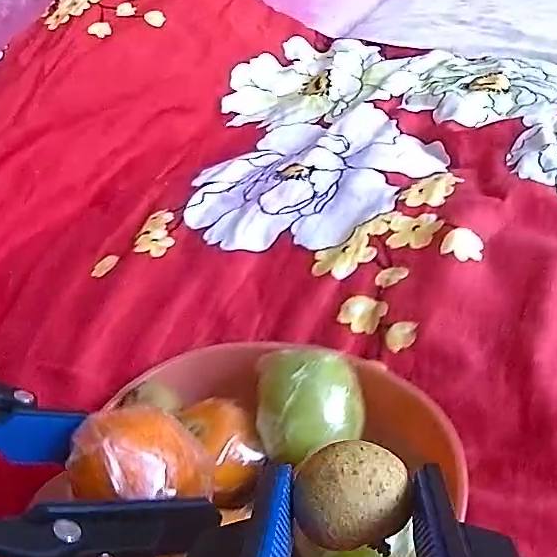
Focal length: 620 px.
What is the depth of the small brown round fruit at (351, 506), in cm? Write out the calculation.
Real span ≈ 2.1 cm
Endpoints: (349, 440), (353, 549)
Span in pixels = √((353 - 349)² + (549 - 440)²) = 109 px
Distance from the camera = focal length · real span / span in pixels = 620 · 2.1 / 109 = 11.9 cm
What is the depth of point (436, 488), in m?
0.110
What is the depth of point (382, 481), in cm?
11.3
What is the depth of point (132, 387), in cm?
25.5
